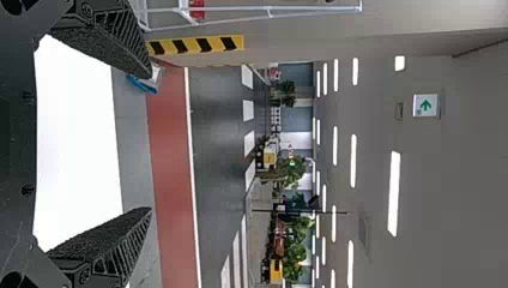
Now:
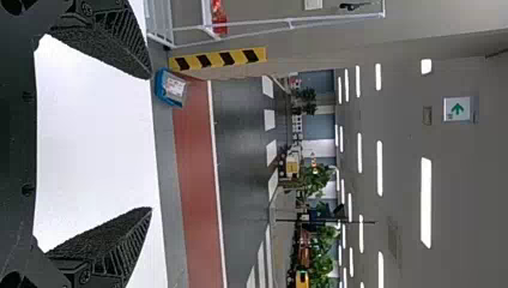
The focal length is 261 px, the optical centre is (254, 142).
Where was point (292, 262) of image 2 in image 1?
[268, 251]
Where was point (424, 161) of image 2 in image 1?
[394, 155]
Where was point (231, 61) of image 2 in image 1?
[208, 48]
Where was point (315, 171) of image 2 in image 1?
[292, 162]
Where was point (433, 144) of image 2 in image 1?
[403, 138]
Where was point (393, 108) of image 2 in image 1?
[368, 103]
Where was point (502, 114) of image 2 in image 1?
[465, 112]
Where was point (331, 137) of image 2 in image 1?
[308, 130]
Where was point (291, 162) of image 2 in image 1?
[269, 153]
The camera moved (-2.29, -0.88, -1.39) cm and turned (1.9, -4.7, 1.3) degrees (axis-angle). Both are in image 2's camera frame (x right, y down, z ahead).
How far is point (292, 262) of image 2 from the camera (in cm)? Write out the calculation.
Same point in image 1: (268, 251)
Lens distortion: small
With the camera's turn undone = (268, 251) rotated by (-1.9, 4.7, -1.3) degrees = (293, 262)
Parallax in x = 293 - 292 = 1 px, too small to triangulate
Depth by eye ≈ 1061.4 cm
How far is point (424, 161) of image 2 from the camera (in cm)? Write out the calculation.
Same point in image 1: (394, 155)
Lens distortion: small
With the camera's turn undone = (394, 155) rotated by (-1.9, 4.7, -1.3) degrees = (424, 161)
Parallax in x = 424 - 424 = 0 px, too small to triangulate
Depth by eye ≈ 361.0 cm
